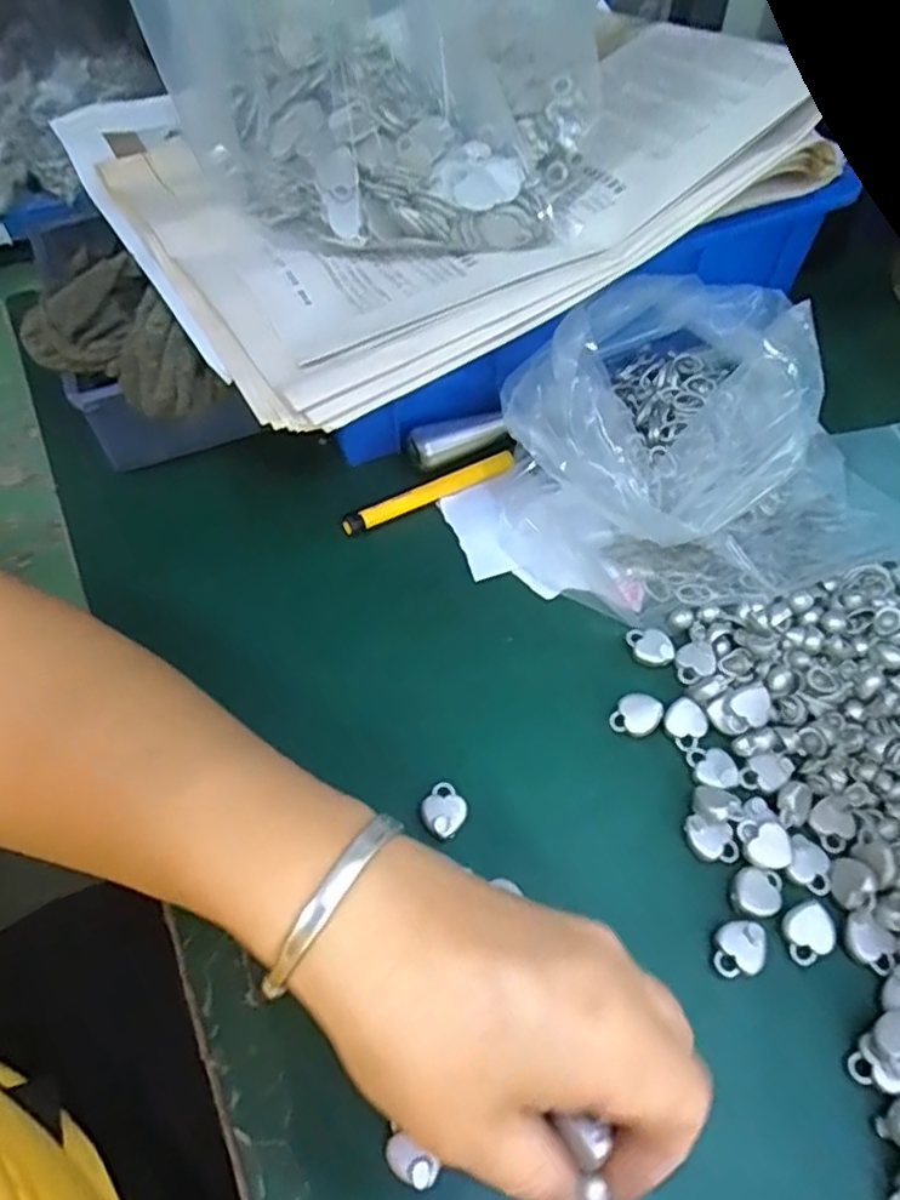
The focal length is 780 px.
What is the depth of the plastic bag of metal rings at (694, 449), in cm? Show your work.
Endpoints: (639, 276), (637, 622)
Physical size ≈ 15.4 cm
Size in pixels = √((639 − 637)² + (622 − 276)²) = 346 px
Distance = focal length × physical size / size in pixels = 780 × 15.4 / 346 = 34.7 cm
